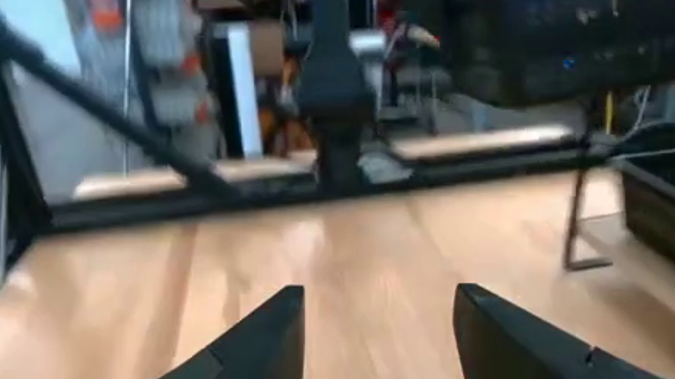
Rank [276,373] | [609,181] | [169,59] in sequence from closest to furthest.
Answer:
[276,373]
[609,181]
[169,59]

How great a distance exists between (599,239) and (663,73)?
0.682 feet

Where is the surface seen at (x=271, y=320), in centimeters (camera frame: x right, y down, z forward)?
(-1.1, 2.2, 8.3)

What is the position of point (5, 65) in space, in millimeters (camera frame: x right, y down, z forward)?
(-330, -123, 495)

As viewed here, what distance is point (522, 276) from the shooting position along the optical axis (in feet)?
1.38

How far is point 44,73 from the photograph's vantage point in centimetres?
48.3

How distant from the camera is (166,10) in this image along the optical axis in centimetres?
227.1

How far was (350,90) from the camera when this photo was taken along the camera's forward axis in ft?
1.78

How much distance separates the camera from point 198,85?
251.5 centimetres

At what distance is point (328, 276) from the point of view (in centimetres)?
44.2

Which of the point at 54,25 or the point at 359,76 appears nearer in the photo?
the point at 359,76

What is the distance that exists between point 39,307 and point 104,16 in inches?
81.82

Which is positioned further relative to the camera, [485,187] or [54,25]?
[54,25]

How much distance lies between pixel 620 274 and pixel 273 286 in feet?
0.95

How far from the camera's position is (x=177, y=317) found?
40.2 centimetres

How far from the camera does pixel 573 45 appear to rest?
225mm

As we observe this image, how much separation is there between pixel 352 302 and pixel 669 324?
22.9 cm

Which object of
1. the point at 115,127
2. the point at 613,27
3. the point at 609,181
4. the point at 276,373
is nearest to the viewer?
the point at 276,373

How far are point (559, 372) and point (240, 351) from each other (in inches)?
1.72

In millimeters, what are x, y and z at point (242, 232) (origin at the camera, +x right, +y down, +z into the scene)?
(-101, 47, 529)

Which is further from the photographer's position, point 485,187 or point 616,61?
point 485,187

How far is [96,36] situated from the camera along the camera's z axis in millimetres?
2189

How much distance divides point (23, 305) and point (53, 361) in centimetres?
10.1
